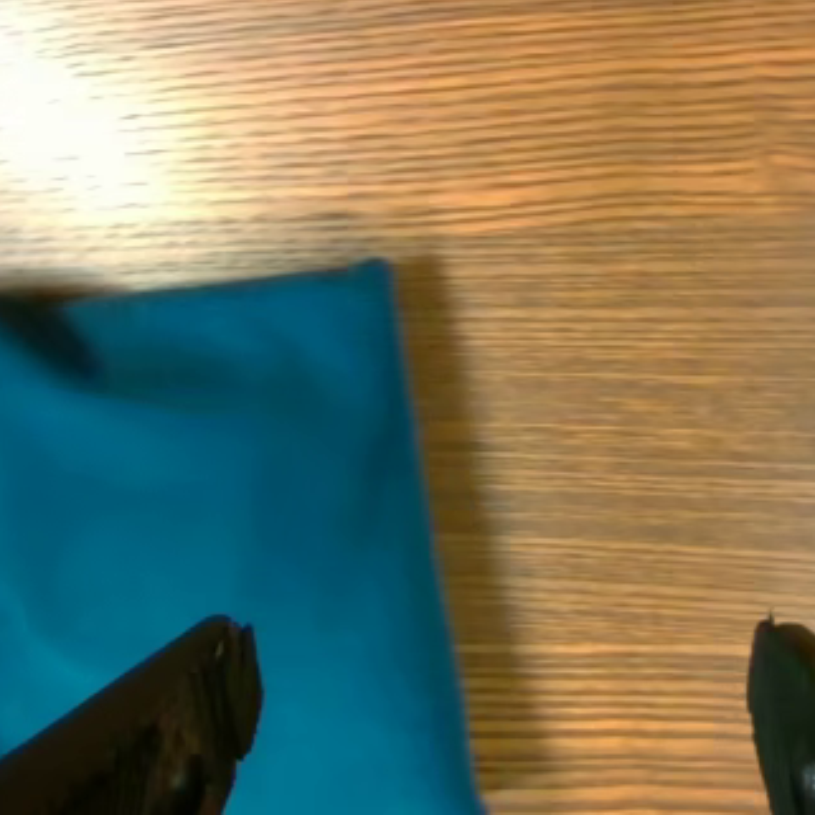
If the end effector travels 0.18m straight along where it's pointed, does it stop short of the blue garment near <16, 481>?
no
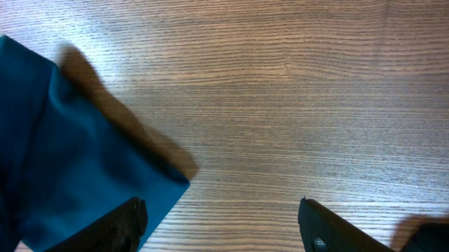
If the end effector travels 0.07m straight along where it's pointed, does it stop short of the blue garment near <75, 169>?
yes
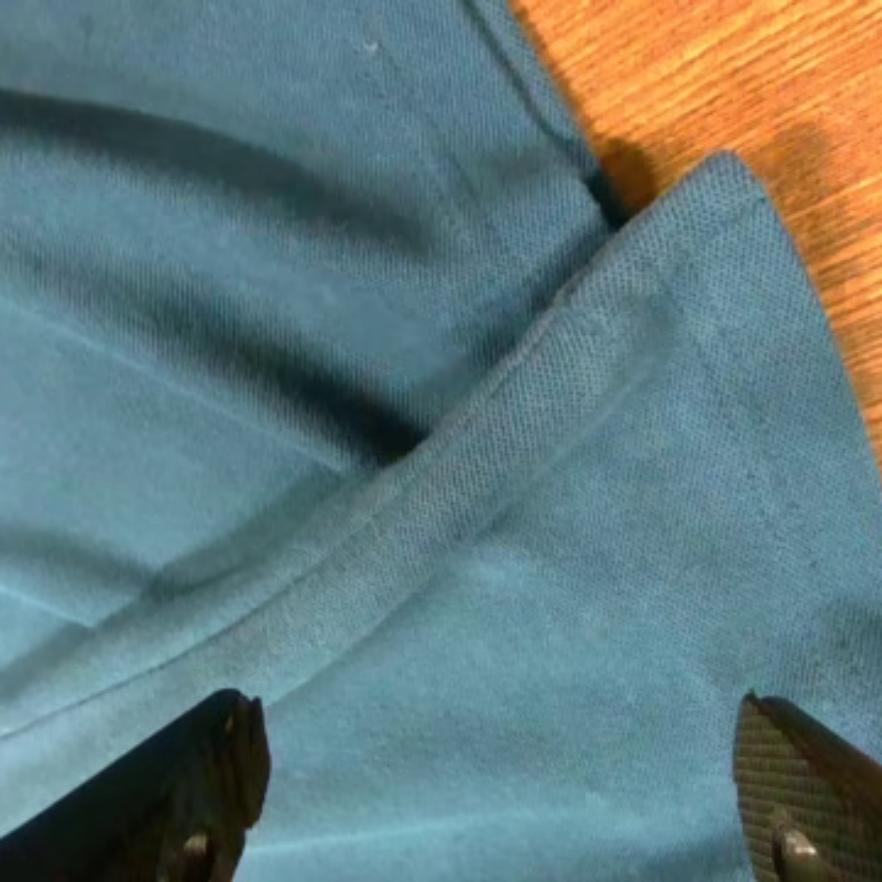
If the end effector travels 0.2m straight along where it's pointed, does it stop short of the blue garment near <231, 395>?
no
